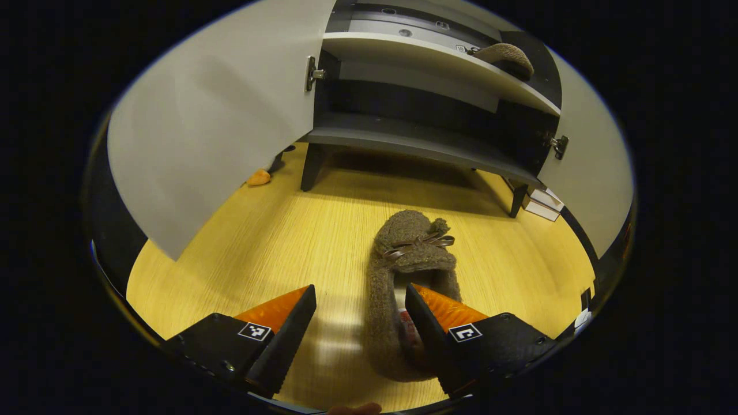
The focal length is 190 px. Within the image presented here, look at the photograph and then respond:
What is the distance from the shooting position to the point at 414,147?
24.3 cm

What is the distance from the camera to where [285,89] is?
0.442 ft

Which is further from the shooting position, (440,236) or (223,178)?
(440,236)

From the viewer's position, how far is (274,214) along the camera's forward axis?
10.34 inches

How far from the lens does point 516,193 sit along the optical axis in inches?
12.94

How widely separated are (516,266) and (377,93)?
1.826 feet

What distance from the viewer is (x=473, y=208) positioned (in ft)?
1.161

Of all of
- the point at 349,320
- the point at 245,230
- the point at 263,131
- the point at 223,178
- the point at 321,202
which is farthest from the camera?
the point at 321,202

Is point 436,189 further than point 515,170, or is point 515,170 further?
point 436,189

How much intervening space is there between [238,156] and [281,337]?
0.139 meters

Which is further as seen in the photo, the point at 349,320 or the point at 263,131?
the point at 349,320

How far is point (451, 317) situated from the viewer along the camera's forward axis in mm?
87

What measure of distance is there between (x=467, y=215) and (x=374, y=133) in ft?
0.817

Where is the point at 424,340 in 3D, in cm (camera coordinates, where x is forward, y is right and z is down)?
(8.6, 3.6, 9.5)

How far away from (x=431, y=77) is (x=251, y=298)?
0.645 m

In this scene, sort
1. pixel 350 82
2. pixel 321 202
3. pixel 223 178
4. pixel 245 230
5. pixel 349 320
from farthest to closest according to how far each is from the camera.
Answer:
pixel 350 82
pixel 321 202
pixel 245 230
pixel 349 320
pixel 223 178

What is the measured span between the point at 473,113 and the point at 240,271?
2.242ft

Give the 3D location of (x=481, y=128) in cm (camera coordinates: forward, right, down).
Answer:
(45.2, 36.1, -29.9)

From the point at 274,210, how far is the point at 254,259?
0.105 meters

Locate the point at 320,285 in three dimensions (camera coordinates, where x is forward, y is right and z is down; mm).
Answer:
(189, -53, 96)

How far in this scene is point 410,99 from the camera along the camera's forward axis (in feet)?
1.361

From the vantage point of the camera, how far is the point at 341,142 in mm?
241

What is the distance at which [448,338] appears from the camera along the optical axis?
6.4cm
